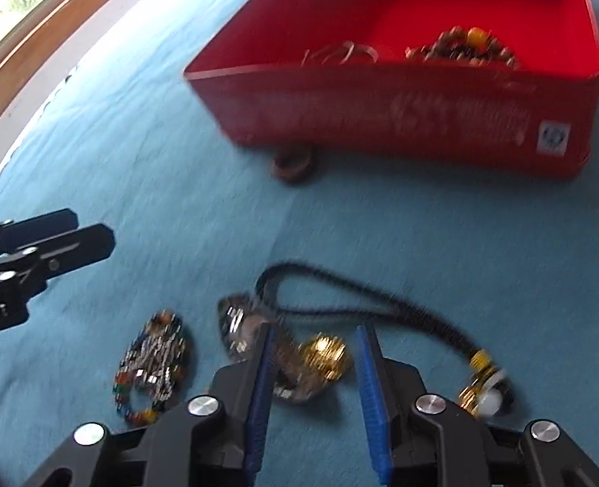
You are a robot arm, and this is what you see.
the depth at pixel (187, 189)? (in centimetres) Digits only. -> 26.9
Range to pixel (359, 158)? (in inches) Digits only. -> 8.7
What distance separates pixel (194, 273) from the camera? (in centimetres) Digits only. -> 22.7
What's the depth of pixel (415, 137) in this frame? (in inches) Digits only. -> 7.4
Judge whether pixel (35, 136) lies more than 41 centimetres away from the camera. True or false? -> true
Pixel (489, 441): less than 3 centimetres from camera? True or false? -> false
